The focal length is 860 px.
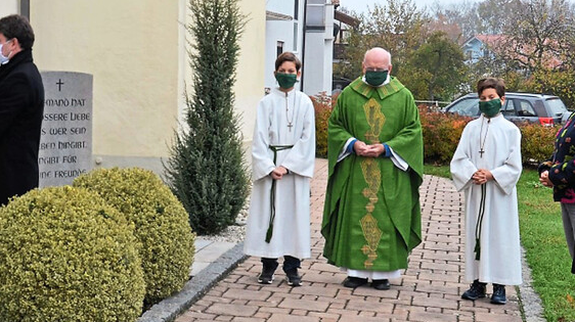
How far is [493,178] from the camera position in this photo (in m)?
7.15

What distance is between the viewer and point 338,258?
304 inches

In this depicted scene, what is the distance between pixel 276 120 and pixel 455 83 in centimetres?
3226

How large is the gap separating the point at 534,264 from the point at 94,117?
6.28 meters

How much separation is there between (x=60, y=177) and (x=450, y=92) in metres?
31.6

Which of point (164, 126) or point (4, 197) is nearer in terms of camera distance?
point (4, 197)

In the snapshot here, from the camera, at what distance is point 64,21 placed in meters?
11.9

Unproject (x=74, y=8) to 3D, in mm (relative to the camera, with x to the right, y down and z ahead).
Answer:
(-2947, -2106, 11821)

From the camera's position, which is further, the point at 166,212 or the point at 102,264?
the point at 166,212

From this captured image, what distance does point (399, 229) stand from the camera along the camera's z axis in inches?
299

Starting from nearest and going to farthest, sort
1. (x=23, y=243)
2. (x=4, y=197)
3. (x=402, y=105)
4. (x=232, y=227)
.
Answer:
(x=23, y=243) → (x=4, y=197) → (x=402, y=105) → (x=232, y=227)

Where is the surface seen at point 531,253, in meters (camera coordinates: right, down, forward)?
(2.70, 1.02, 9.53)

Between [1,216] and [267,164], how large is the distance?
2751mm

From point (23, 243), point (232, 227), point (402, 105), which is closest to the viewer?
point (23, 243)

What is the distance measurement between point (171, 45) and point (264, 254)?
193 inches

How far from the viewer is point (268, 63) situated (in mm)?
34805

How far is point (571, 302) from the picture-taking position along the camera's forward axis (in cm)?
722

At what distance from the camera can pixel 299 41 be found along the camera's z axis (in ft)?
140

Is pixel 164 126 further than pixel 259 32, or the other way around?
pixel 259 32

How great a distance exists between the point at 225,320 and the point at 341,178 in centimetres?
191

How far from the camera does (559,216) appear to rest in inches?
500

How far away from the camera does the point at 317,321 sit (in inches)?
256

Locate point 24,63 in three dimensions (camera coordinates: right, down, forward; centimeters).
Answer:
(-195, -72, 635)
